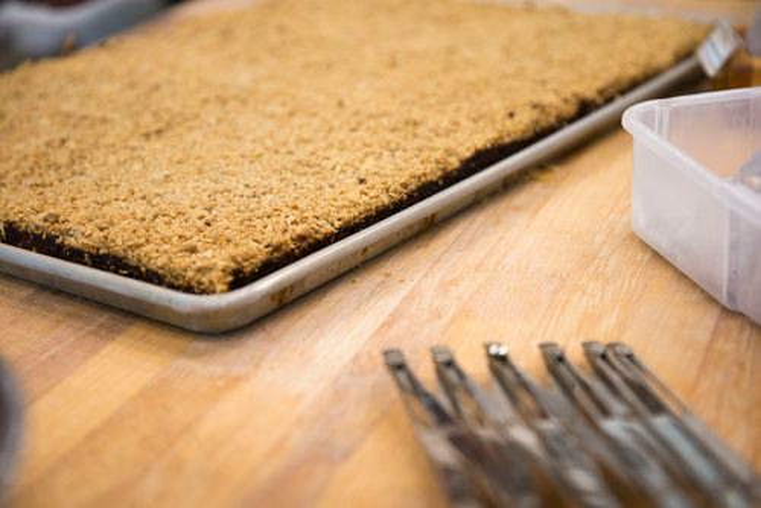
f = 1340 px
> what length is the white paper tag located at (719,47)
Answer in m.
Approx. 0.05 m
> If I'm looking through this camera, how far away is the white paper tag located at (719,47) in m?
Approx. 1.27 m
